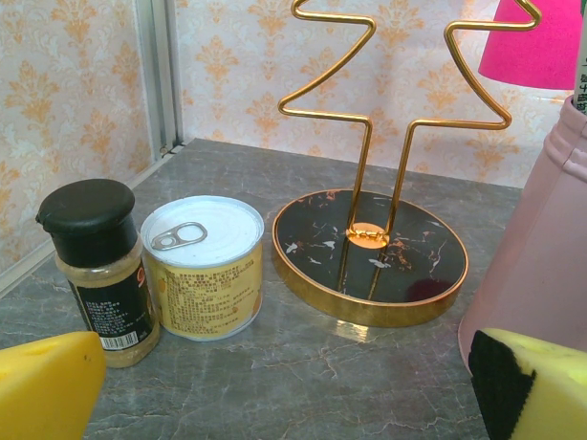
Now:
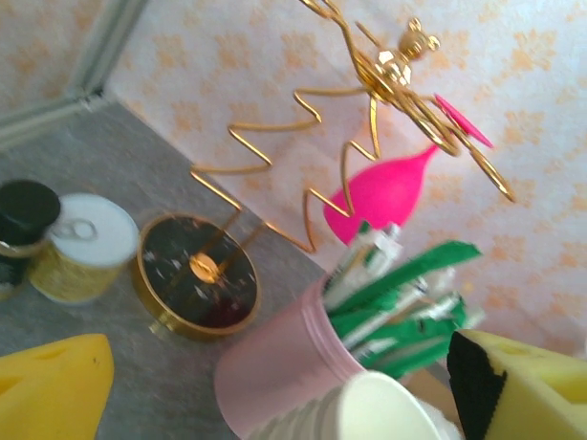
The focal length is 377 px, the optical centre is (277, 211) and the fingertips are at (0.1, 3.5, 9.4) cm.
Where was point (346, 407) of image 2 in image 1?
out of view
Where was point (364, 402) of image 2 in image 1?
out of view
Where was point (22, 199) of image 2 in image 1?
[74, 197]
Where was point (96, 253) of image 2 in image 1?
[214, 252]
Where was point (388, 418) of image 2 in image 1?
out of view
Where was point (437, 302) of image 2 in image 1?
out of view
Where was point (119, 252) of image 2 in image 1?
[243, 241]
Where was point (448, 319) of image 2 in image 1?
out of view
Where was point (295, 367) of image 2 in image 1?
out of view
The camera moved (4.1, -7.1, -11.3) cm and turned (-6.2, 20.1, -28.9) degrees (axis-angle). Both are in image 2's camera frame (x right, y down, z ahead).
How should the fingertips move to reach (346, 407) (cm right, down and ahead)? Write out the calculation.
In image 1: out of view, so can't triangulate
Depth ≈ 18.6 cm
Right of the camera = (x - centre x) * depth / focal length = (346 - 277) * 18.6 / 377 = 3.4 cm
Down from the camera = (y - centre y) * depth / focal length = (407 - 211) * 18.6 / 377 = 9.7 cm
Offset = (right, down, depth) - fingertips = (3.4, 9.7, 18.6) - (0.1, 3.5, 9.4) = (3.3, 6.2, 9.2) cm
Between the fingers? no
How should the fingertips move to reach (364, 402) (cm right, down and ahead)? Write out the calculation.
In image 1: out of view, so can't triangulate
Depth ≈ 19.8 cm
Right of the camera = (x - centre x) * depth / focal length = (364 - 277) * 19.8 / 377 = 4.6 cm
Down from the camera = (y - centre y) * depth / focal length = (402 - 211) * 19.8 / 377 = 10.0 cm
Offset = (right, down, depth) - fingertips = (4.6, 10.0, 19.8) - (0.1, 3.5, 9.4) = (4.5, 6.5, 10.4) cm
Between the fingers? no
